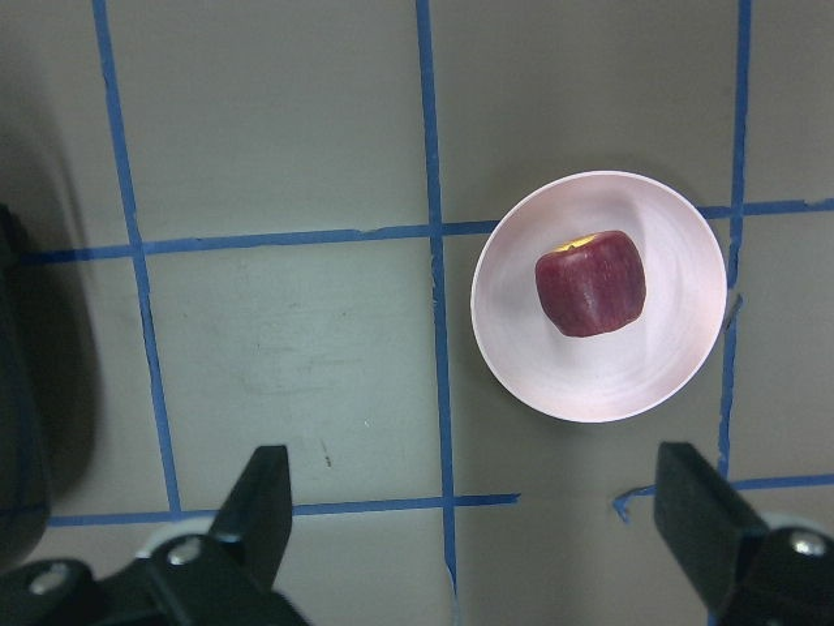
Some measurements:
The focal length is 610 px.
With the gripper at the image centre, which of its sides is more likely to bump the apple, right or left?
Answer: right
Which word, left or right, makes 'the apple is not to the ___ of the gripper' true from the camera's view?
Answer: left
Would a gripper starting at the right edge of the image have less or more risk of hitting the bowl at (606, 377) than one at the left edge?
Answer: more
